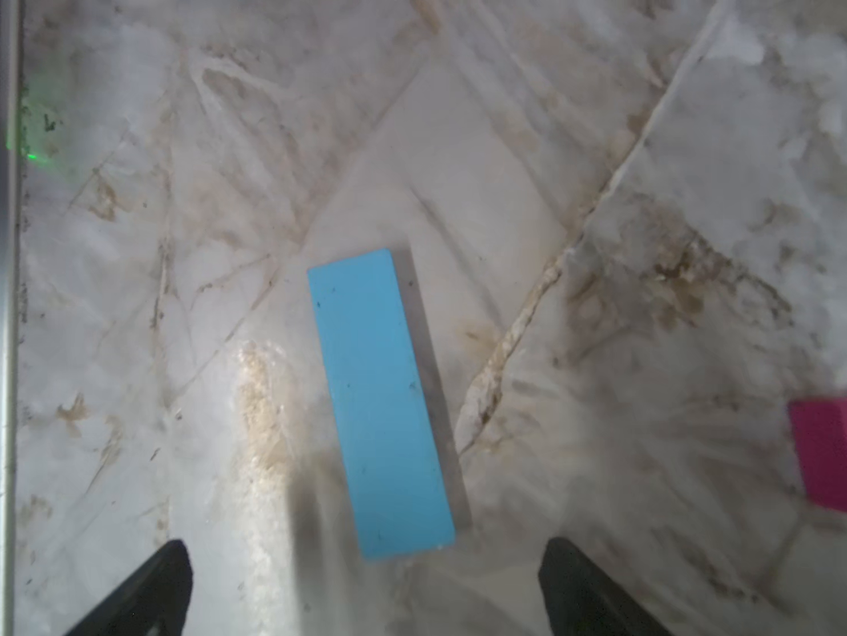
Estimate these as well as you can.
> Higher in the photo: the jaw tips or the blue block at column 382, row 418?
the blue block at column 382, row 418
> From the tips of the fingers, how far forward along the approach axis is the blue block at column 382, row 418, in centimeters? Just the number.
3.2
